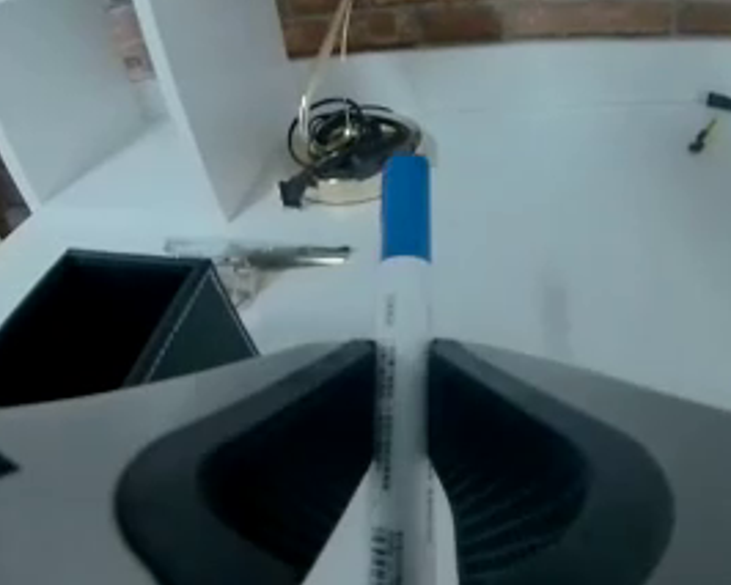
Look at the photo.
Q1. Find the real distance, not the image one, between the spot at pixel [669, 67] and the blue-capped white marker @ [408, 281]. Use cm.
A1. 49.9

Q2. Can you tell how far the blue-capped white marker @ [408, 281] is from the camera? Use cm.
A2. 12.6

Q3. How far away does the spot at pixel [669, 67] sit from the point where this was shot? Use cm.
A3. 37.1

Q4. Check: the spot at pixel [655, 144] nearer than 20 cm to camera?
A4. No.

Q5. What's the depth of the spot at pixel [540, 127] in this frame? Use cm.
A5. 41.2

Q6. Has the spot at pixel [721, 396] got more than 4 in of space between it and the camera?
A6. Yes.

